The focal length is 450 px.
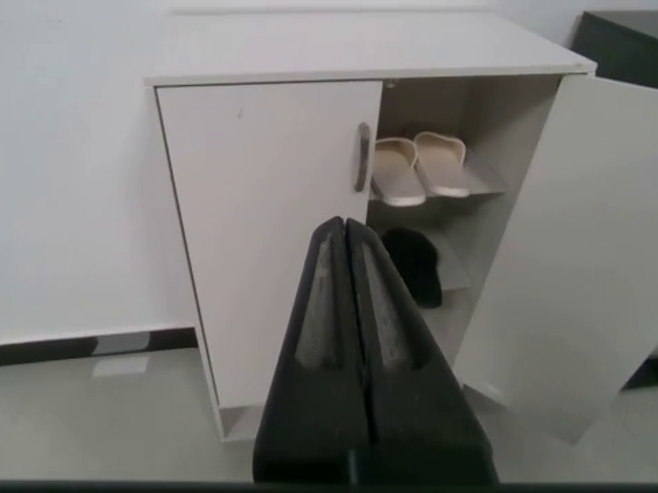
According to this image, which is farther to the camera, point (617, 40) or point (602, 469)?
point (602, 469)

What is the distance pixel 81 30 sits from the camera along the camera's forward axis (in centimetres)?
62.5

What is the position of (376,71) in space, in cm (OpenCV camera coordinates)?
(5.1, -19.2, 49.5)

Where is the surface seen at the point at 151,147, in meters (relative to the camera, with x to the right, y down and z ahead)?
(-0.304, -0.169, 0.747)

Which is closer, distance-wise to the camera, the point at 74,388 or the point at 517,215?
the point at 517,215

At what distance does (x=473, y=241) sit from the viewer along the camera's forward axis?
0.803 meters

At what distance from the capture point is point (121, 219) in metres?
0.820

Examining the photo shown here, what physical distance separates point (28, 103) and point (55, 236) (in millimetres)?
256

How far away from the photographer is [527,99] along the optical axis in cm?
63.7

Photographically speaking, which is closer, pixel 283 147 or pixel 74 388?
pixel 283 147

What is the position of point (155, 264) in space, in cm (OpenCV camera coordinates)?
(-35.9, 3.8, 90.1)

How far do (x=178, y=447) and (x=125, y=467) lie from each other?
0.342 ft

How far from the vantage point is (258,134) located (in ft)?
1.685

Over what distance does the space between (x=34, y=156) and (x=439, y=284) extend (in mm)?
719

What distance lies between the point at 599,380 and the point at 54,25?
977mm

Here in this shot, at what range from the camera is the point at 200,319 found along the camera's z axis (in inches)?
26.69

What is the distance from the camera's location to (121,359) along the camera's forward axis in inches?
40.09

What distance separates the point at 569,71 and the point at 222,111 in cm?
41.0

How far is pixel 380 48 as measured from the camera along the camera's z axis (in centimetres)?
55.5

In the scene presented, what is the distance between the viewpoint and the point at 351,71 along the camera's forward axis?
49.0 centimetres

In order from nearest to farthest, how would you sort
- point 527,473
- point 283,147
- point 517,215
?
point 283,147
point 517,215
point 527,473

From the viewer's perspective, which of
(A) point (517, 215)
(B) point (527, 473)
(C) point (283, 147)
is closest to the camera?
(C) point (283, 147)

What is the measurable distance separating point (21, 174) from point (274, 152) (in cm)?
49.8
